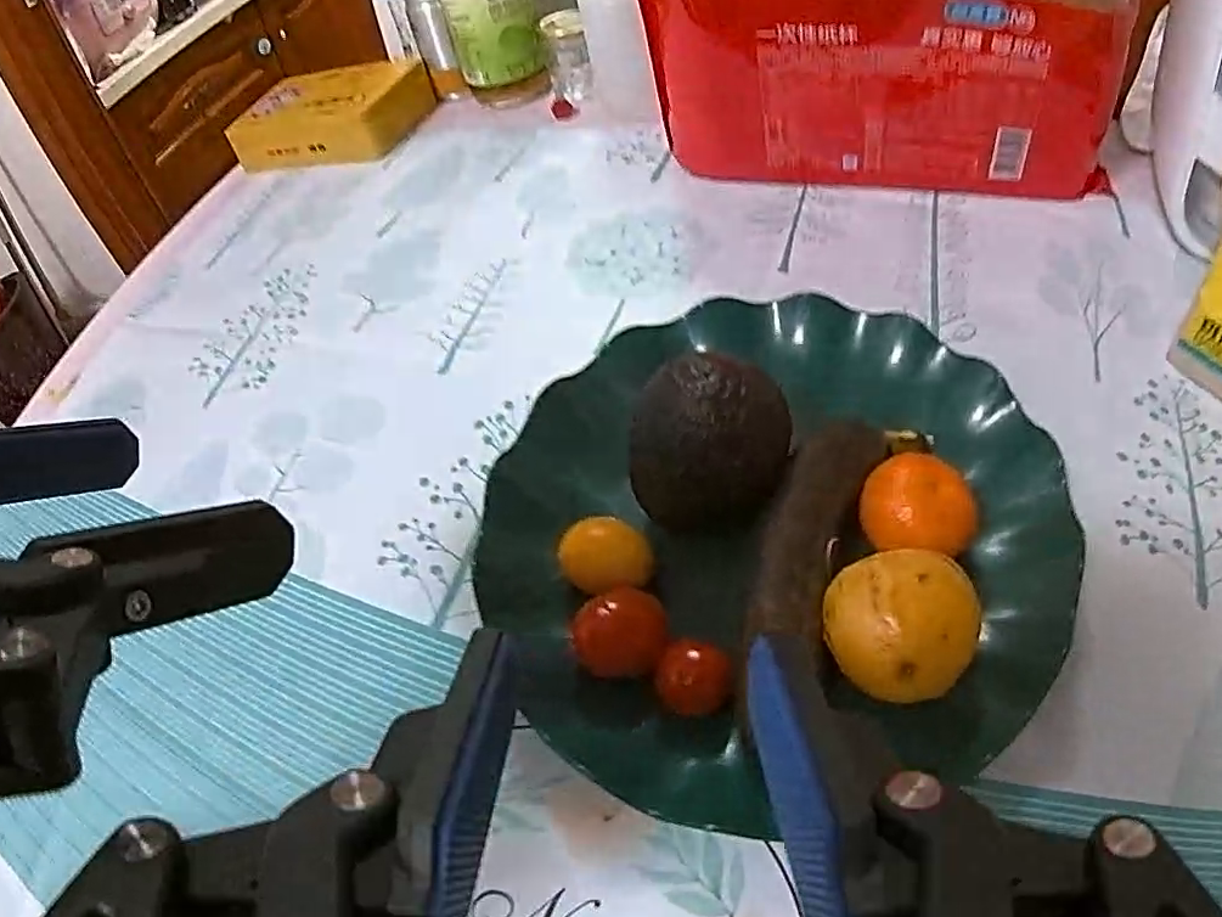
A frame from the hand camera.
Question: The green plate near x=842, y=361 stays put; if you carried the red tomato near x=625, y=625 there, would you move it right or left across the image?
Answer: right

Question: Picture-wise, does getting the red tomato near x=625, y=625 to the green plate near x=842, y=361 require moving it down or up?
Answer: up

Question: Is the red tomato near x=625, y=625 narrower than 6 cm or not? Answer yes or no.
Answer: Yes.

